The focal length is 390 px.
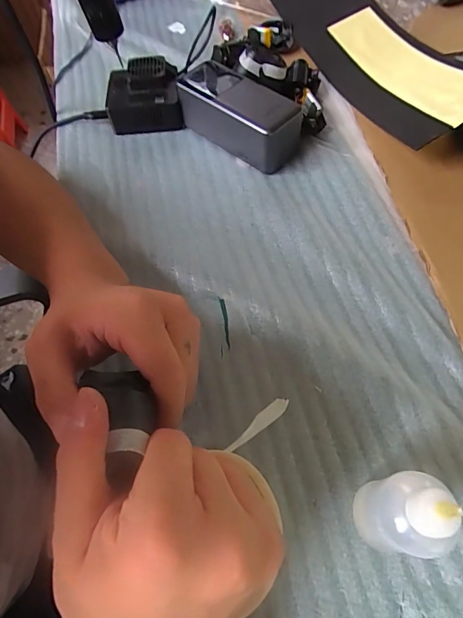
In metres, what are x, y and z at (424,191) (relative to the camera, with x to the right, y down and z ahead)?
(0.188, -0.115, 0.381)

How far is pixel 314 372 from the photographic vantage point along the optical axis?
0.934 ft

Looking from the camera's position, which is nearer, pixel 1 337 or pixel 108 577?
pixel 108 577

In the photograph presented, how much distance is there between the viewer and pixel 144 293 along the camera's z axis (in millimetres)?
217

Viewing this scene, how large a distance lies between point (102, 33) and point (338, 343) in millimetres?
403

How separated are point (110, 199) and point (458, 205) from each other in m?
0.33

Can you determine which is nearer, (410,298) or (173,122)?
(410,298)

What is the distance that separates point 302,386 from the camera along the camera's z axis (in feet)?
0.92

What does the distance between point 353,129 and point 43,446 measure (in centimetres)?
51.4

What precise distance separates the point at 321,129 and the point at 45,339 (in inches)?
14.21

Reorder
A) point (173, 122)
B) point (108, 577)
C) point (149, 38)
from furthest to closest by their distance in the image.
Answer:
1. point (149, 38)
2. point (173, 122)
3. point (108, 577)

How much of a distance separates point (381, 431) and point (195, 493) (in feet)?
0.52

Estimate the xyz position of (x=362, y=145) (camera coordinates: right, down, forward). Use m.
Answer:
(0.139, -0.174, 0.416)

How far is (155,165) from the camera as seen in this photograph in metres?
0.41

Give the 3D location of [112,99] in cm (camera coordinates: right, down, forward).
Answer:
(-13.0, -22.8, 42.6)

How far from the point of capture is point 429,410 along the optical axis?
0.27 m

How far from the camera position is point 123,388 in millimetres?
183

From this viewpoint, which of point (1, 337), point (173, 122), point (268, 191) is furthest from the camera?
point (1, 337)

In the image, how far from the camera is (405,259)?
0.33 meters

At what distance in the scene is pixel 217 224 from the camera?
36.2cm

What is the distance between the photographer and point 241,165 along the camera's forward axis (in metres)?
0.41

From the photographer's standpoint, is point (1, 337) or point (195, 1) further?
point (1, 337)

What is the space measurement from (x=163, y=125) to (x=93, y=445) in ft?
1.25
